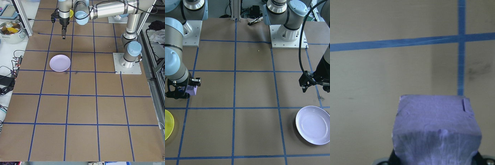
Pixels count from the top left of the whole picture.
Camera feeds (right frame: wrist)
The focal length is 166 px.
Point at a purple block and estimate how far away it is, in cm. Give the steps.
Pixel: (435, 124)
Edge pixels: (392, 132), (481, 132)
Apparent size = 481 - 392 = 89 px
True size ≈ 5.7 cm
Depth = focal length · true size / apparent size = 166 · 5.7 / 89 = 10.6 cm
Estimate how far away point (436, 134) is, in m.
0.105
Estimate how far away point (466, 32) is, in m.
0.222
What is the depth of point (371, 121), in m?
0.269
